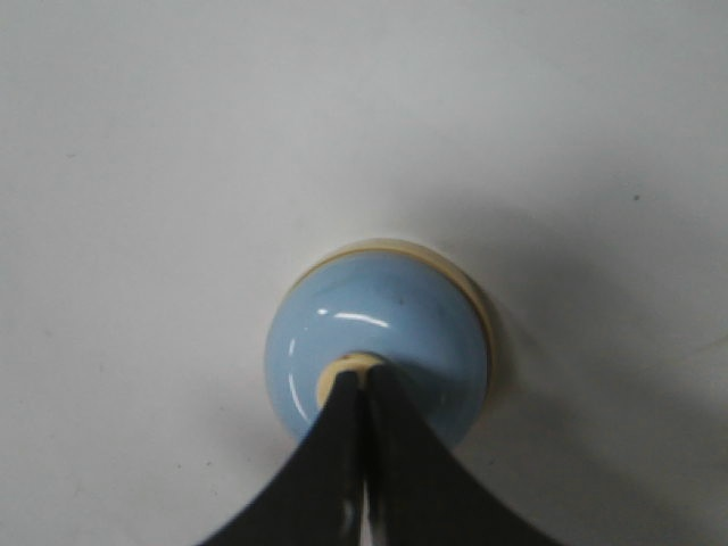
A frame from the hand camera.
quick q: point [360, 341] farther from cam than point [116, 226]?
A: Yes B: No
B
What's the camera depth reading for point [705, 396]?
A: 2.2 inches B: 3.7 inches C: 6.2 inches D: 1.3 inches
C
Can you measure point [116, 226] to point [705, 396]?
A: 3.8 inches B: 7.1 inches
B
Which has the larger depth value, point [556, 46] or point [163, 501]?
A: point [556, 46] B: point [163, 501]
B
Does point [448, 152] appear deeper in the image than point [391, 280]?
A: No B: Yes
B
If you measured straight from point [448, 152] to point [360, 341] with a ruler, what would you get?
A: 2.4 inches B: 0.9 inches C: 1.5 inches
A
